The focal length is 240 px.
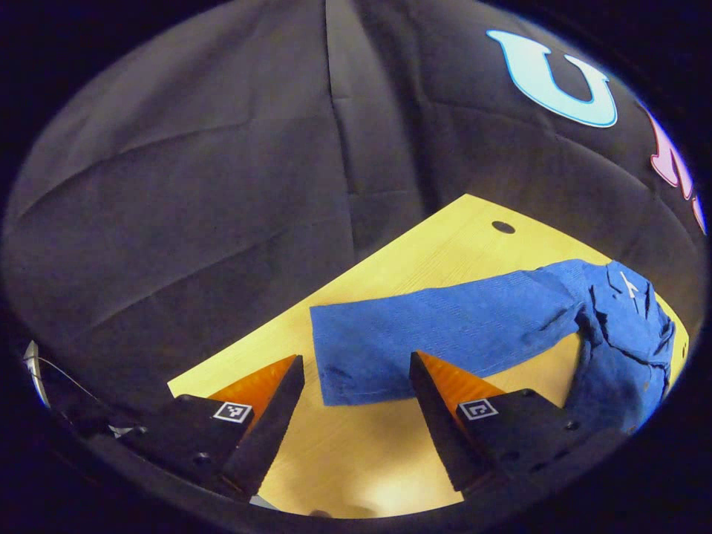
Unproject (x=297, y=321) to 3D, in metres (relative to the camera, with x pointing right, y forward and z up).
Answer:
(-0.069, 0.264, -0.073)

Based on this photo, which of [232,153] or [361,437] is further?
[232,153]

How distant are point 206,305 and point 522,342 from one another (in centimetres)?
67.6

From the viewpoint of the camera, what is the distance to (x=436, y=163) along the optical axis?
0.566 meters

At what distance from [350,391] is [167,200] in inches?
21.40

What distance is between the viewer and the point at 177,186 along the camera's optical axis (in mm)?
384

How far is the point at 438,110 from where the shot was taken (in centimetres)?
44.9

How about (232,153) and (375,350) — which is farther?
(232,153)

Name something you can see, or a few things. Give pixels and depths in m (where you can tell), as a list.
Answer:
- smooth yellow wooden table [353, 452]: 0.146 m
- blue garment [624, 335]

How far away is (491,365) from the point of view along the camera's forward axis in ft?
0.660

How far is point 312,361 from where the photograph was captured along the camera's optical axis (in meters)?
0.223

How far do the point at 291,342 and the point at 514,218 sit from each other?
56.5cm

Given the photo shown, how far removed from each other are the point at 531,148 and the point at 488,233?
27.2cm

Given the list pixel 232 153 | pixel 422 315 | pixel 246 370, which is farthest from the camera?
pixel 232 153

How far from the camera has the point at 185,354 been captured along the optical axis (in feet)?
1.747

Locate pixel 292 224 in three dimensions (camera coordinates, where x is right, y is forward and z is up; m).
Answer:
(-0.167, 0.596, 0.127)

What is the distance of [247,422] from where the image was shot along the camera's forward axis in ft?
0.217

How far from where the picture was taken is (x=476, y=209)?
1.677 ft
